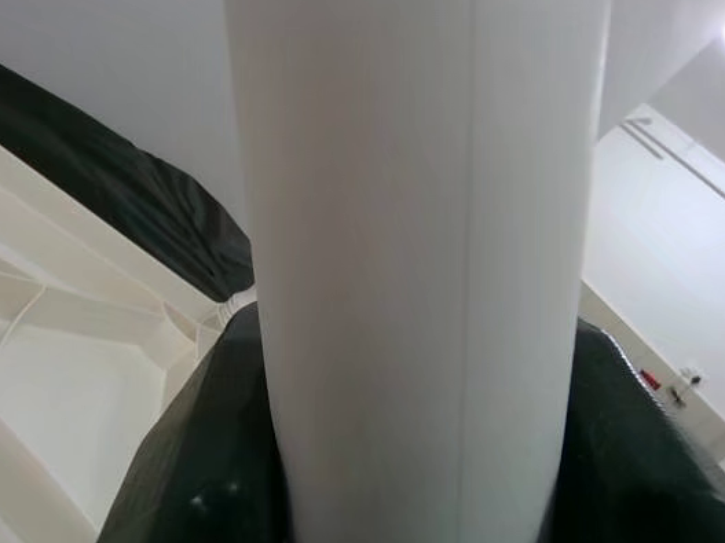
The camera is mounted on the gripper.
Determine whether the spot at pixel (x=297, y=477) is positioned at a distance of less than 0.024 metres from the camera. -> no
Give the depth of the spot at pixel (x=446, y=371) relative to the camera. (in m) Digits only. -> 0.053
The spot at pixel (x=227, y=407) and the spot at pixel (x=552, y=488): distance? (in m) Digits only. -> 0.036
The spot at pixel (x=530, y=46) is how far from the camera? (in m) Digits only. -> 0.056
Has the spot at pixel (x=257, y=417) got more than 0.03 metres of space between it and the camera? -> yes
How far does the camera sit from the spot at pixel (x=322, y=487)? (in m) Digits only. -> 0.058
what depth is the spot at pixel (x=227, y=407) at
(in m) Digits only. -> 0.060
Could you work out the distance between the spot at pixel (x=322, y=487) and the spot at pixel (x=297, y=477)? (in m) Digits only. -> 0.003
